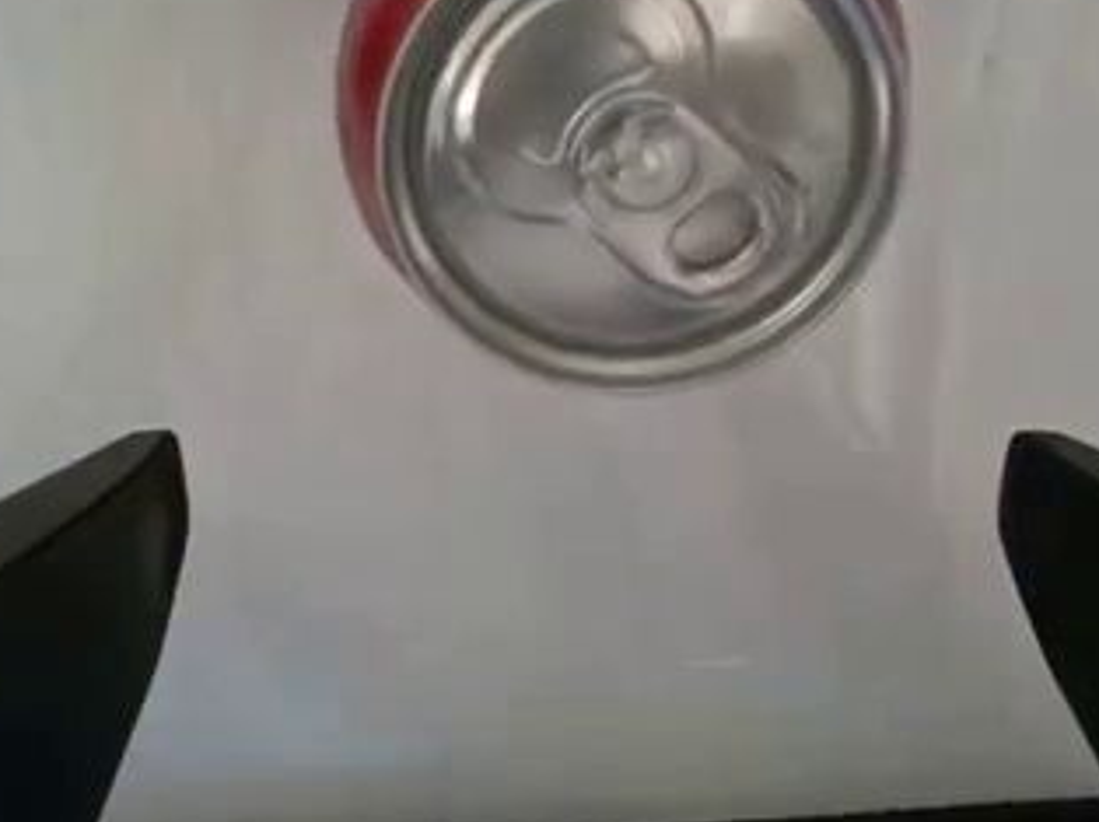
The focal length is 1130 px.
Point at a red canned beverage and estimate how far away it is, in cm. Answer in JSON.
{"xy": [621, 68], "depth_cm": 11.6}
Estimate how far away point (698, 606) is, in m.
0.30
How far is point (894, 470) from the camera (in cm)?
28.2
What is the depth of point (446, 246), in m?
0.12
